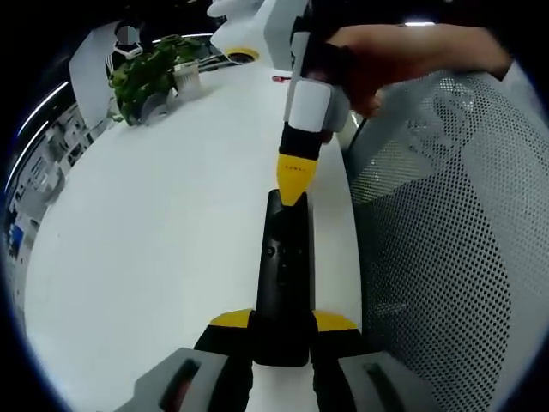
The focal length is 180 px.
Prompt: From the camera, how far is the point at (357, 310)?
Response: The point at (357, 310) sits 0.122 m from the camera.

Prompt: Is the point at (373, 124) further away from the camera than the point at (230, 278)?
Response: Yep.

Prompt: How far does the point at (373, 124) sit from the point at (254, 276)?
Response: Going straight from the point at (254, 276) to the point at (373, 124) covers 0.215 m.

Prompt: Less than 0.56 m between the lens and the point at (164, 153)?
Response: Yep.

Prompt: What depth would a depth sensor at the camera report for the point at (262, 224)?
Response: The point at (262, 224) lies at roughly 0.170 m from the camera.

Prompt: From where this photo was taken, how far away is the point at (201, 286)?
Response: Seen from the camera, the point at (201, 286) lies at a depth of 0.136 m.

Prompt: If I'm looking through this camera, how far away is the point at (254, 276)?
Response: In this image, the depth of the point at (254, 276) is roughly 0.142 m.

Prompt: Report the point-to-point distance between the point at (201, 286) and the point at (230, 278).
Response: The actual distance between the point at (201, 286) and the point at (230, 278) is close to 0.028 m.

